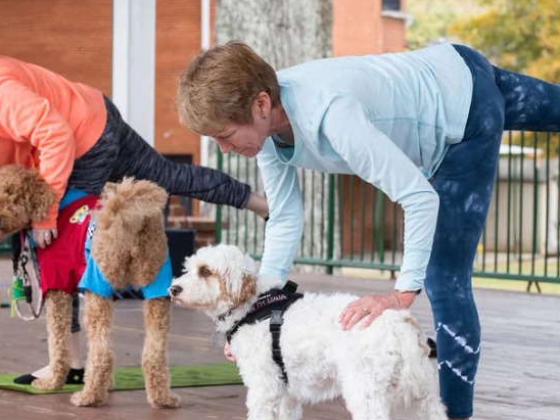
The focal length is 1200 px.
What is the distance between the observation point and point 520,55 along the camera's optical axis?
29.2 metres

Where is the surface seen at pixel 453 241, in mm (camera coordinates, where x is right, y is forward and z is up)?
(489, 3382, -89)

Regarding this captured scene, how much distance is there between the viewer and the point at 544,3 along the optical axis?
28084 mm

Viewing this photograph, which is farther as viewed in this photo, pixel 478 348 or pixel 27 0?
pixel 27 0

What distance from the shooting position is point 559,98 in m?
3.56

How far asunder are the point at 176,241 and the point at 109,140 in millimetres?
3459

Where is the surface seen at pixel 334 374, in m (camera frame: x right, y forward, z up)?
(0.14, 3.18, -0.44)

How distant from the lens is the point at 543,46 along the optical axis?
94.8 feet

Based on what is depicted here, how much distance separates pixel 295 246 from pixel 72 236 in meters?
1.54

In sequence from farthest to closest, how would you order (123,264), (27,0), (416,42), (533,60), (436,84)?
(416,42)
(533,60)
(27,0)
(123,264)
(436,84)

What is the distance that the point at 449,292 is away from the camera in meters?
3.39

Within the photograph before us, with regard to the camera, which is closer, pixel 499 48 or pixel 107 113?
pixel 107 113

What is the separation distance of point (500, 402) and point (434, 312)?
1472mm

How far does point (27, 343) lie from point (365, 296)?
373 cm

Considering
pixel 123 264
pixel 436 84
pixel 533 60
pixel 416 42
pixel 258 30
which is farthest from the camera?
pixel 416 42

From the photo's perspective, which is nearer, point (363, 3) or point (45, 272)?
point (45, 272)

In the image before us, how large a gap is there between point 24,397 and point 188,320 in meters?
2.85

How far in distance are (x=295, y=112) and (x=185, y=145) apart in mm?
20780

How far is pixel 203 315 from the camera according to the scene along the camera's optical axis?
795 cm

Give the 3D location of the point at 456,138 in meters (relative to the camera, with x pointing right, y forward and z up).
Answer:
(0.49, 3.36, 0.20)

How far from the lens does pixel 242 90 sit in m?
3.09

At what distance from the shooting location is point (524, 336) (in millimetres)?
6928

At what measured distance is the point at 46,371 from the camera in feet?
16.5
